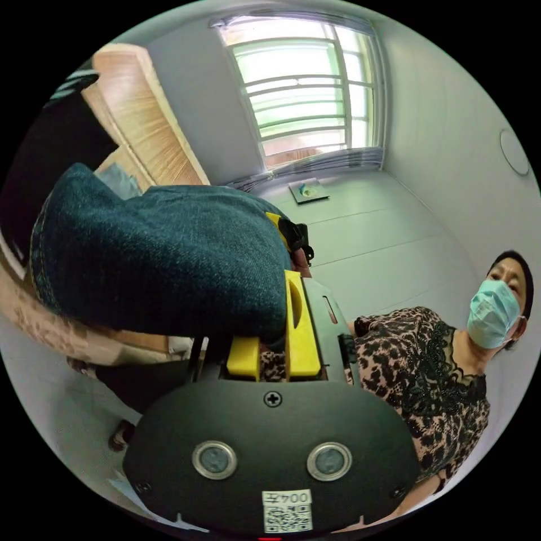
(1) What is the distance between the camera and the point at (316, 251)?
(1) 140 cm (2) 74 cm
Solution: 1
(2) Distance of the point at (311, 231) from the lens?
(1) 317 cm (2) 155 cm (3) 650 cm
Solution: 2
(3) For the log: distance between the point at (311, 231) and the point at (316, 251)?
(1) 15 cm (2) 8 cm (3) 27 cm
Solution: 3
